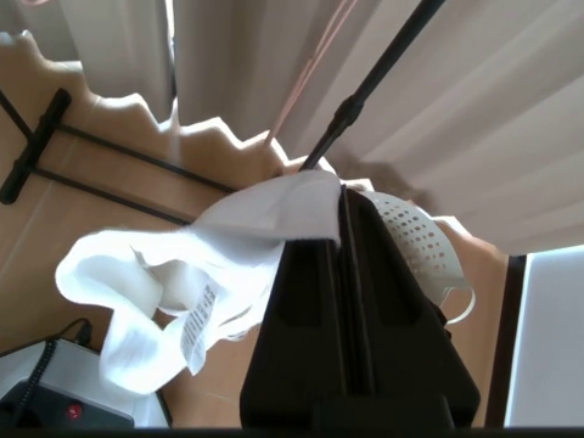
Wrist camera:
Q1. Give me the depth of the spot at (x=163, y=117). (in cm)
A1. 132.6 centimeters

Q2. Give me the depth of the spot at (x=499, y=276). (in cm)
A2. 157.1 centimeters

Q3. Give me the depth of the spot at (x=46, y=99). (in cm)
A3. 129.7 centimeters

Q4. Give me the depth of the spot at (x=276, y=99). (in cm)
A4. 115.4 centimeters

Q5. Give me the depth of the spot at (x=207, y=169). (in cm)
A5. 137.5 centimeters

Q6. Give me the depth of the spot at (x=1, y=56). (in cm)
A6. 130.0 centimeters

